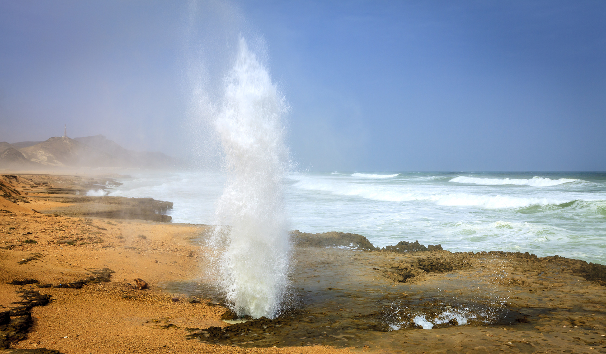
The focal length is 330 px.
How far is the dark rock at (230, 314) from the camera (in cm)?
519.9
